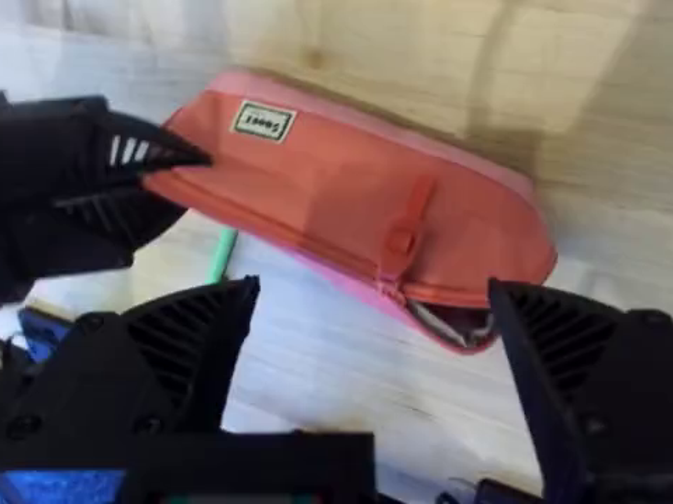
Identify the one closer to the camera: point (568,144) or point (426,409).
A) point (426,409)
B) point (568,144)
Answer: B) point (568,144)
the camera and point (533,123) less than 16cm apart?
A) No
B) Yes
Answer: A) No
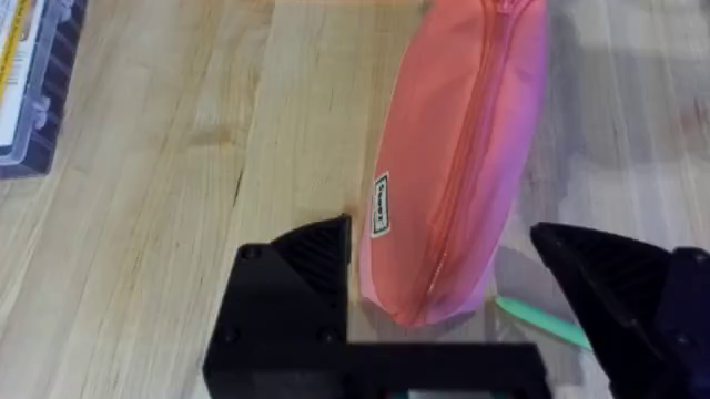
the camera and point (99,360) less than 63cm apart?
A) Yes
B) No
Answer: A) Yes
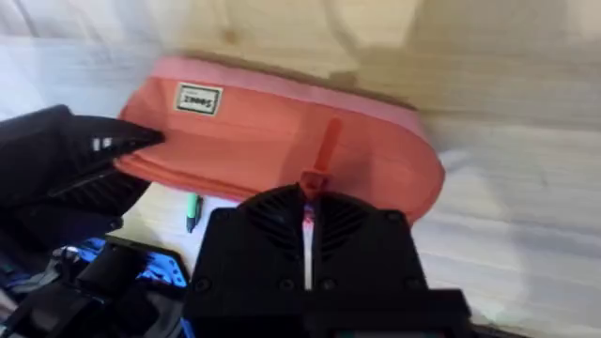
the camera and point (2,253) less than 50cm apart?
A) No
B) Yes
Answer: B) Yes
